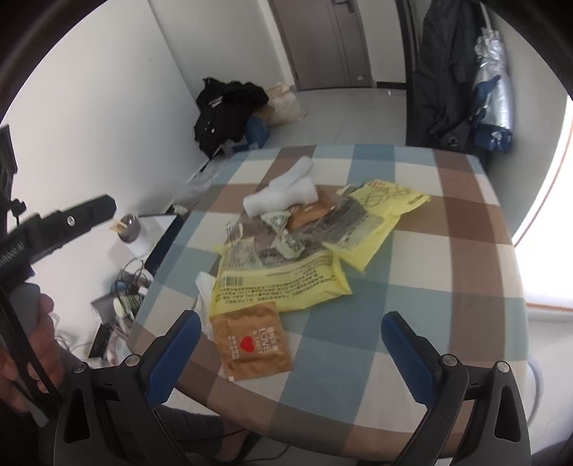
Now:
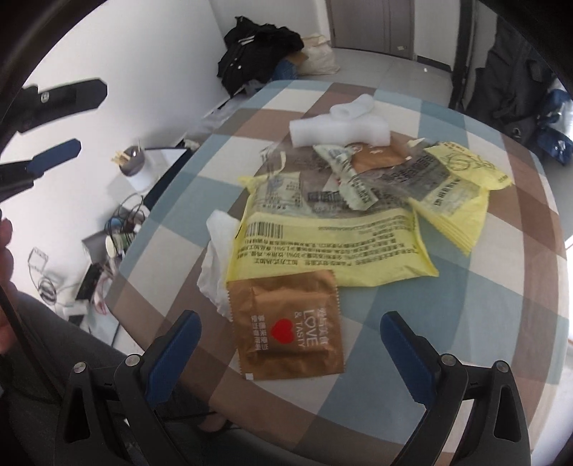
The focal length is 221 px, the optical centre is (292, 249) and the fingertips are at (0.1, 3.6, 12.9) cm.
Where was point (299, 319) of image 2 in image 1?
[256, 335]
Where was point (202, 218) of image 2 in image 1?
[192, 278]
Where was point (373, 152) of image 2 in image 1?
[306, 209]
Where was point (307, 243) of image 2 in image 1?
[259, 287]
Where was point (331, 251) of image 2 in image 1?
[274, 289]
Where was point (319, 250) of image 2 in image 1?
[267, 290]
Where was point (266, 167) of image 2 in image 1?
[230, 237]
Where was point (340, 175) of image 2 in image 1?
[280, 234]
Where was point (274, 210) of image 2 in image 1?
[236, 268]
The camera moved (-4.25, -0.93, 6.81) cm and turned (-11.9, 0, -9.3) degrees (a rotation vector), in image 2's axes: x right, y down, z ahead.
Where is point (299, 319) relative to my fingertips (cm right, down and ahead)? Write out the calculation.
Match in image 1: (256, 335)
Lens distortion: too large to triangulate
Depth by eye ≈ 11.8 cm
Right of the camera ≈ 0.4 cm
Down from the camera ≈ 3.9 cm
From the fingertips = (right, down, depth) - fingertips = (0.4, 3.9, 11.8) - (0.1, 3.6, 12.9) = (0.3, 0.3, -1.1) cm
Would the fingertips close on that exact spot? yes
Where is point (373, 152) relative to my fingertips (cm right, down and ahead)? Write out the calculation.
Match in image 1: (306, 209)
Lens distortion: too large to triangulate
Depth by eye ≈ 16.5 cm
Right of the camera ≈ 6.8 cm
Down from the camera ≈ -8.2 cm
From the fingertips = (right, down, depth) - fingertips = (6.8, -8.2, 16.5) - (0.1, 3.6, 12.9) = (6.7, -11.8, 3.6) cm
Would the fingertips close on that exact spot? no
